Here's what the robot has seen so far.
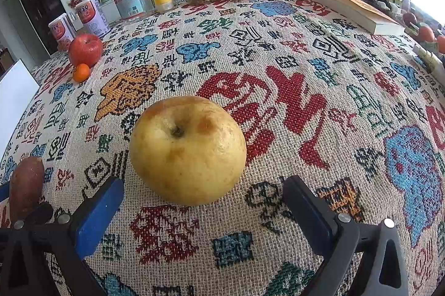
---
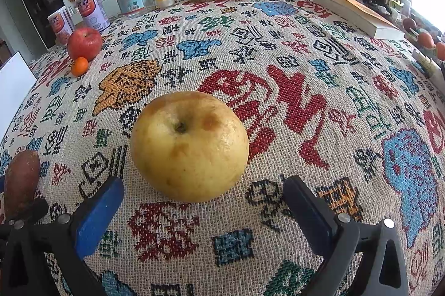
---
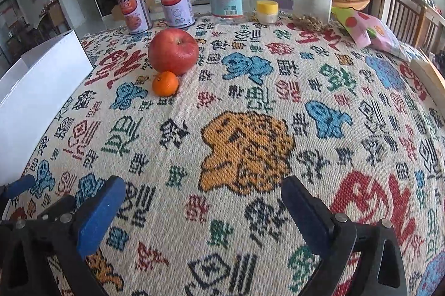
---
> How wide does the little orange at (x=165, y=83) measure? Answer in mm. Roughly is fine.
35
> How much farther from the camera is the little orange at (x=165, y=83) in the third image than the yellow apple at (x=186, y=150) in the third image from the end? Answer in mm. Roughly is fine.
138
